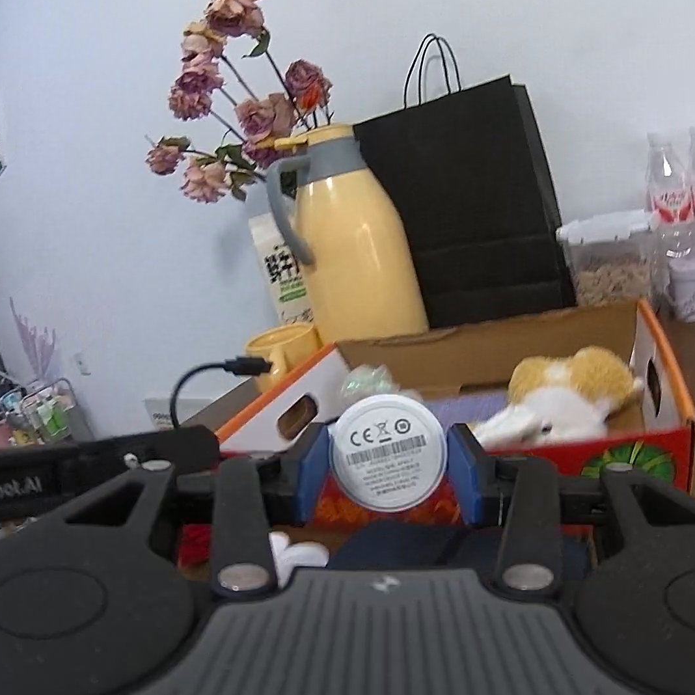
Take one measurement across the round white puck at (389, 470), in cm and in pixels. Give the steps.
True size ≈ 3.4 cm
Edges: (382, 394), (394, 512)
Apparent size = √((394 − 382)² + (512 − 394)²) = 119 px
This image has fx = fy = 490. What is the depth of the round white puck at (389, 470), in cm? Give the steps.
Depth = focal length × true size / apparent size = 490 × 3.4 / 119 = 14.0 cm
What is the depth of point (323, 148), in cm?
54.5
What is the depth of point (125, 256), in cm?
116.4
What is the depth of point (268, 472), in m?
0.10
